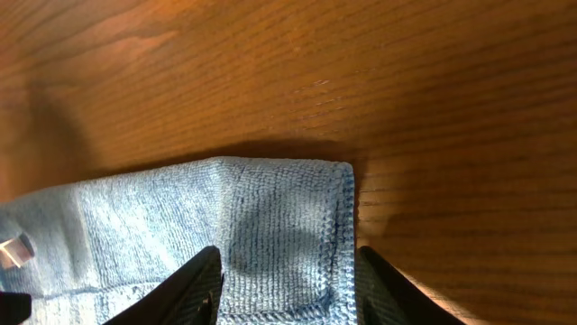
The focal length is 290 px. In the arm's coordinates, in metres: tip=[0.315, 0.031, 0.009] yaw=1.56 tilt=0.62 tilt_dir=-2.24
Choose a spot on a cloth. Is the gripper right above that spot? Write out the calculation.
Cloth: at (114, 229)
Spot straight below the gripper: (297, 259)
Offset right in the image: about -0.119 m
Offset up in the image: about -0.009 m, after correcting for the viewing angle (in raw pixels, the point is above the landing spot)
Image right, in the arm's axes = (cos(yaw), sin(yaw)) = (cos(1.56), sin(1.56)) = (0.011, 1.000)
Image up, in the arm's axes = (-sin(yaw), cos(yaw)) = (-1.000, 0.011)
Move = offset right * image right + offset up * image up = -0.119 * (0.011, 1.000) + (-0.009) * (-1.000, 0.011) = (0.008, -0.119) m
Goal = tip + move = (0.315, 0.031) + (0.008, -0.119) = (0.323, -0.088) m
Length of the move = sqrt(0.008^2 + (-0.119)^2) = 0.119 m
Lined up (within 0.02 m)? 0.119 >= 0.02, so no
